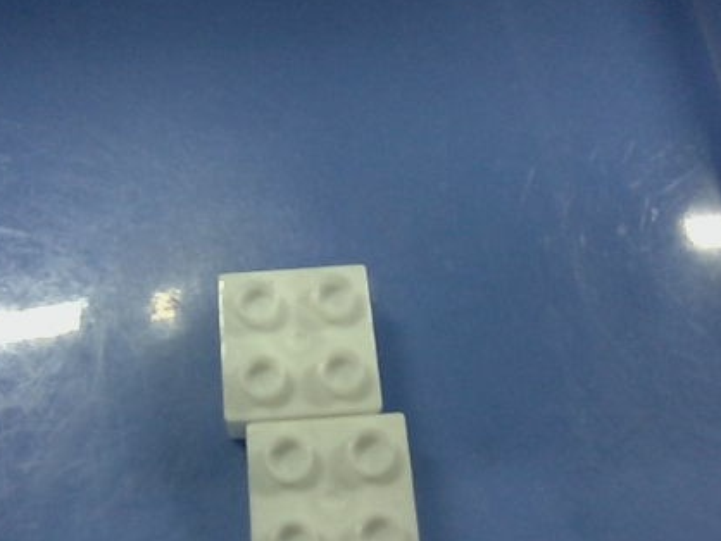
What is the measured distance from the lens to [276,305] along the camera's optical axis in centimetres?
16.7

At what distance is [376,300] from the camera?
0.191 m

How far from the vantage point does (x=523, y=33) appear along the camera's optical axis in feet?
0.740

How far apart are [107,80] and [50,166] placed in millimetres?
29

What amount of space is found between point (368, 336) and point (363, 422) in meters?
0.018

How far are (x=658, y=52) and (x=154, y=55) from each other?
13.7 cm

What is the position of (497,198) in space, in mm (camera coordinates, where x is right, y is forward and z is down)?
(34, 205, -18)

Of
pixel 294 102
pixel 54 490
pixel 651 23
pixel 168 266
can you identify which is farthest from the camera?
pixel 651 23

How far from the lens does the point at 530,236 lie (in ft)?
0.660

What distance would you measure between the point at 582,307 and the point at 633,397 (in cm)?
2.4

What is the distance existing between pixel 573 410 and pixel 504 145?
70 millimetres

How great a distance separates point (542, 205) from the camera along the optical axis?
205mm

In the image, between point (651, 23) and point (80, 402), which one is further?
point (651, 23)

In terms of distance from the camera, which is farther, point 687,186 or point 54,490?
point 687,186

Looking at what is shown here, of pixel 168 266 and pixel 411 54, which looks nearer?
pixel 168 266

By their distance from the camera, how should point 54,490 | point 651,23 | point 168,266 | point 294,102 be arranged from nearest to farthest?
point 54,490 → point 168,266 → point 294,102 → point 651,23

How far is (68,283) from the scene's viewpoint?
185 millimetres

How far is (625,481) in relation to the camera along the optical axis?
17.9 centimetres

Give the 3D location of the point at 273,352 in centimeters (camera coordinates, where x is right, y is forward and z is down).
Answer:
(-1.8, 16.3, 1.7)

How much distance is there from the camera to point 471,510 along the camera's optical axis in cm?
17.4

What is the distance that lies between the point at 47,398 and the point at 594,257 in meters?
0.133

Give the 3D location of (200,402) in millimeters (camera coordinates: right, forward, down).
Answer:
(-36, 177, 30)

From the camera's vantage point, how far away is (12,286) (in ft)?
0.601
